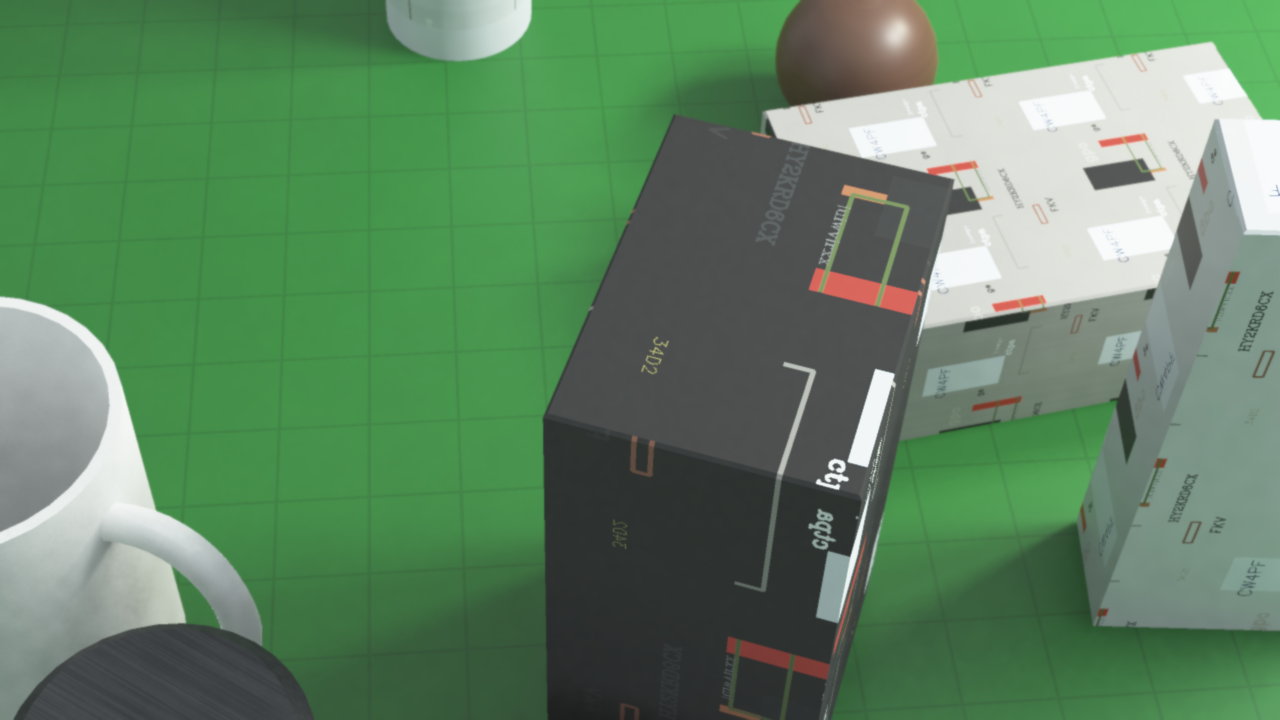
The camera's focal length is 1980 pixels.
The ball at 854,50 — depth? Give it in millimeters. Approximately 664 mm.
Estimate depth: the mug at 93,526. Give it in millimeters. That's 480 mm.
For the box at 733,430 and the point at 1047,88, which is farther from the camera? the point at 1047,88
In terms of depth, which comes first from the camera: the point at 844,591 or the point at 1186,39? The point at 844,591, by the look of it.
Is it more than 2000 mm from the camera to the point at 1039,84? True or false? False
